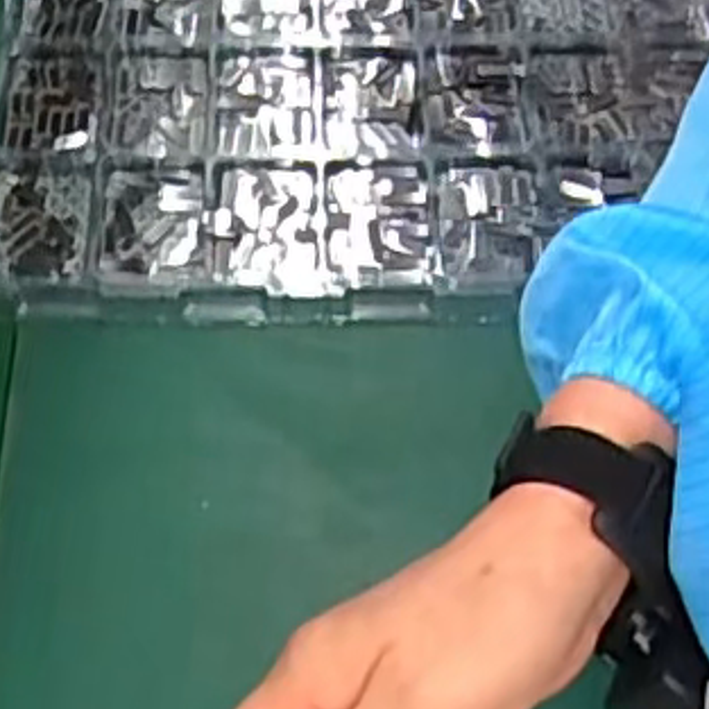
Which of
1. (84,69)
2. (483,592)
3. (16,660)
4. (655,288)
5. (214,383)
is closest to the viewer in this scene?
(483,592)

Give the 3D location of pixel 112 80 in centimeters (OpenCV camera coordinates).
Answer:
(-16.6, -18.6, 84.1)

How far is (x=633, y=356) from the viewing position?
15.64 inches

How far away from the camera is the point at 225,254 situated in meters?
0.783

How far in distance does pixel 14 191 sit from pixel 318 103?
21.1 cm

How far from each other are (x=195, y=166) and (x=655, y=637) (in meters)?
0.503

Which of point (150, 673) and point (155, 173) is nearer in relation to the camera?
point (150, 673)

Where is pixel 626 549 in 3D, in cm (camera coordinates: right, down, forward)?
(7.8, 5.5, 37.9)

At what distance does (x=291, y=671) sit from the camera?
1.210 feet

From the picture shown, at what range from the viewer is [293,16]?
871 millimetres

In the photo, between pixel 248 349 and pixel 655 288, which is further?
pixel 248 349

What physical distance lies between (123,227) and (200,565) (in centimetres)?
22.1

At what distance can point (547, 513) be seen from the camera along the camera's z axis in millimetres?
373

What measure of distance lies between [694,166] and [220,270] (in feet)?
1.275

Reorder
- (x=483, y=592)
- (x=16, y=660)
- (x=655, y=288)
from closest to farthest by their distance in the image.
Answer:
(x=483, y=592)
(x=655, y=288)
(x=16, y=660)

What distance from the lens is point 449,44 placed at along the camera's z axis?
86.5 centimetres

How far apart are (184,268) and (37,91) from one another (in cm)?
17.6

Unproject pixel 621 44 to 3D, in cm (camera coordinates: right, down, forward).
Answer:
(18.7, -21.7, 87.1)

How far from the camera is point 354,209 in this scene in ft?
2.629

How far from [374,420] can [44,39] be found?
35.7cm

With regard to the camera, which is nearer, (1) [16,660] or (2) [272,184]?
(1) [16,660]

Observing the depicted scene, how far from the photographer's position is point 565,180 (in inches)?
32.05

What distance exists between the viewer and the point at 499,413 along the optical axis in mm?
745
